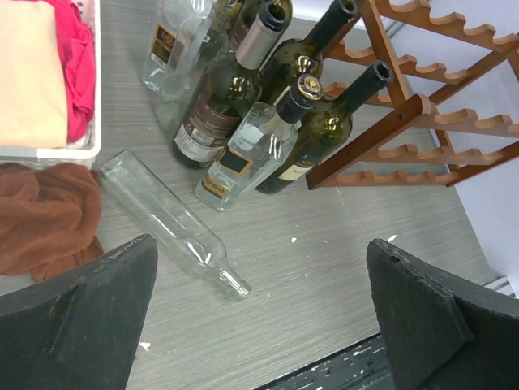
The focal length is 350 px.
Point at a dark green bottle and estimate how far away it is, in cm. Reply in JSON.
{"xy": [232, 83], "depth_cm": 39.8}
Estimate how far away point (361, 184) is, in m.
0.706
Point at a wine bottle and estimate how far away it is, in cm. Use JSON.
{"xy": [325, 129], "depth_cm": 45.0}
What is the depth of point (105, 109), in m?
0.529
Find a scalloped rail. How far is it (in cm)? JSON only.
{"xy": [406, 153], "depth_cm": 58.7}
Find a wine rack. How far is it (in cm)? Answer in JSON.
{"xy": [416, 113], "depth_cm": 44.4}
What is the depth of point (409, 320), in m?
0.100
